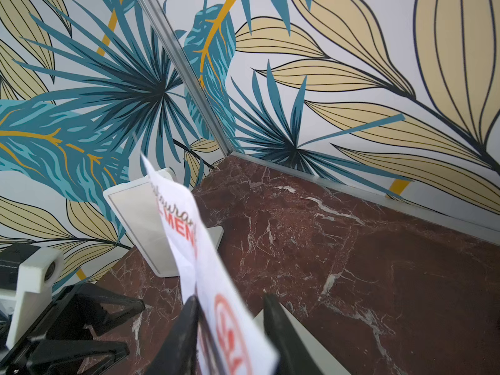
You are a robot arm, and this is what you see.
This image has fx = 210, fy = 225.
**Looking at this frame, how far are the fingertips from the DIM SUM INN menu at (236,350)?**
2.6cm.

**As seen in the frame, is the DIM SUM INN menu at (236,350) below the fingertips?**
Yes.

